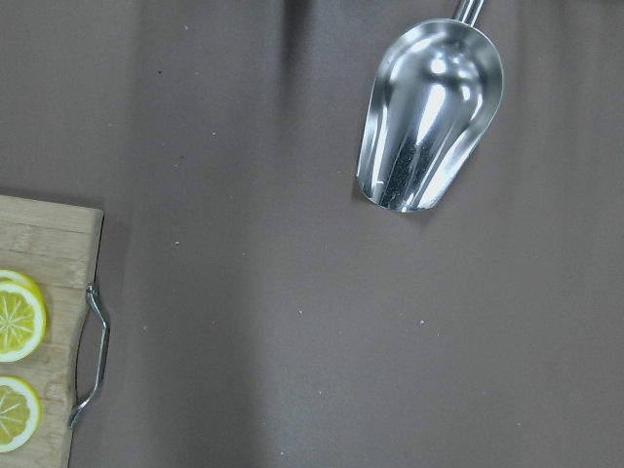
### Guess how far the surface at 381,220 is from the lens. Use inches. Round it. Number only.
15

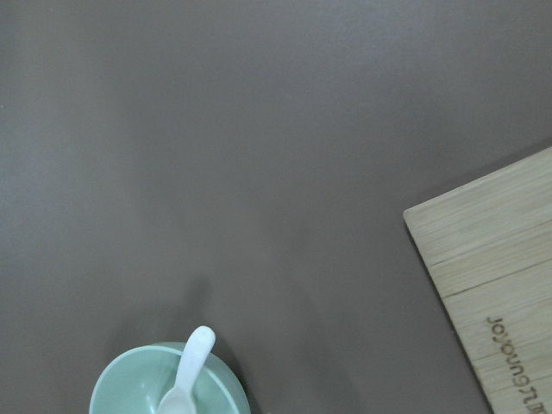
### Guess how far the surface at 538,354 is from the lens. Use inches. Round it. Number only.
10

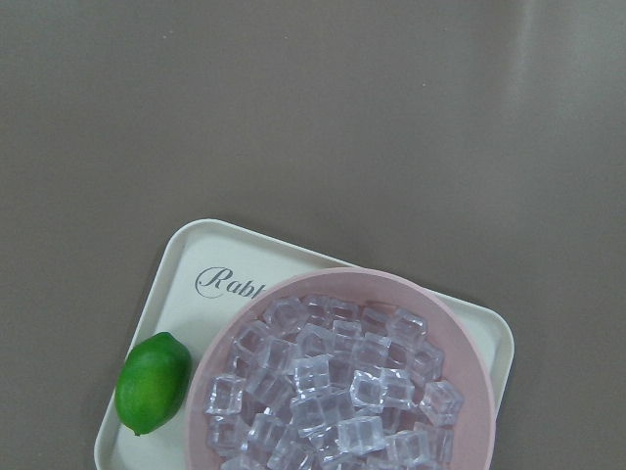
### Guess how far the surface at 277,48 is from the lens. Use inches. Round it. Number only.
16

